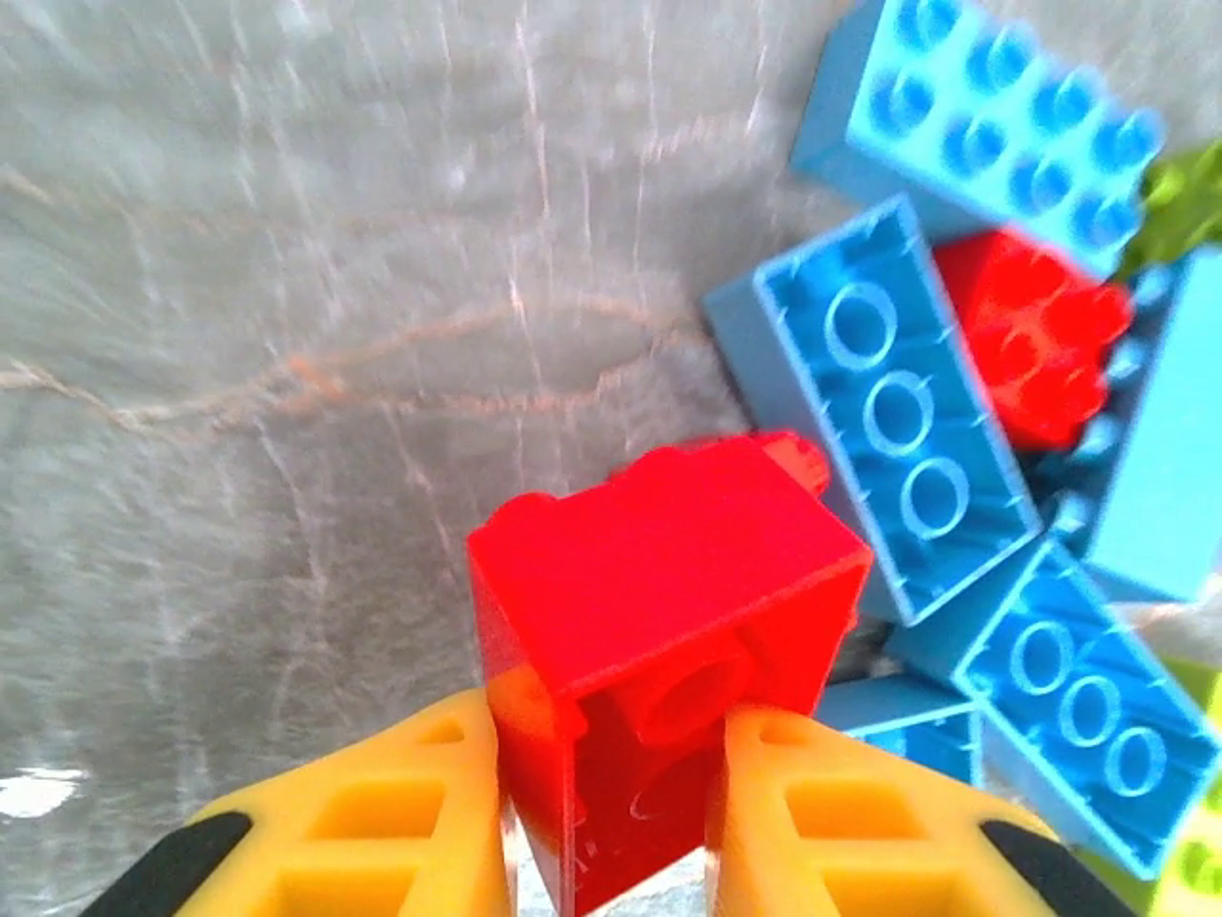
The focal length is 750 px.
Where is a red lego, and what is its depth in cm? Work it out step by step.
Location: (1041, 325)
Edge pixels: (1015, 233), (1087, 419)
Size in the image = √((1087 - 1015)² + (419 - 233)²) = 199 px
Real size ≈ 3.7 cm
Depth = focal length × real size / size in the image = 750 × 3.7 / 199 = 13.9 cm
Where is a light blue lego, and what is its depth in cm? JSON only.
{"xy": [940, 104], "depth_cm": 13.0}
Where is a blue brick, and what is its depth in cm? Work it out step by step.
Location: (837, 339)
Edge pixels: (800, 247), (963, 586)
Size in the image = √((963 - 800)² + (586 - 247)²) = 376 px
Real size ≈ 6.3 cm
Depth = focal length × real size / size in the image = 750 × 6.3 / 376 = 12.6 cm
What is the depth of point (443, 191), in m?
0.123
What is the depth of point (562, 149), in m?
0.129
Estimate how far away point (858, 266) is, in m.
0.128
